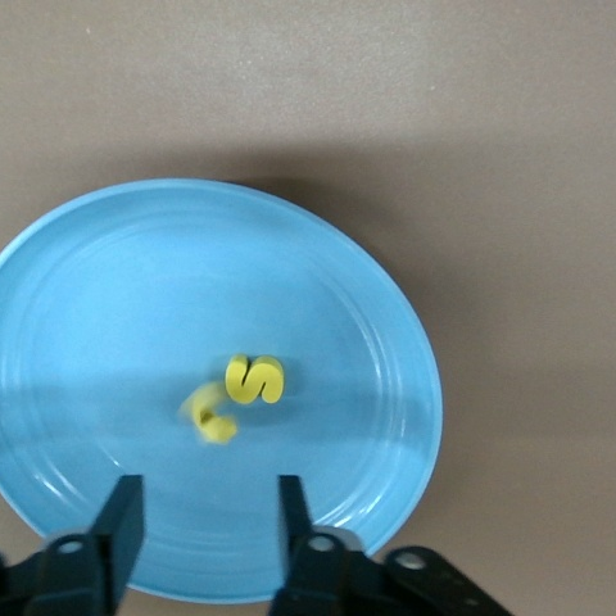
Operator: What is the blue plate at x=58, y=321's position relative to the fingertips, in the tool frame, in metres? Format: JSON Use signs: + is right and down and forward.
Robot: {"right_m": -0.066, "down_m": -0.055, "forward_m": 0.050}
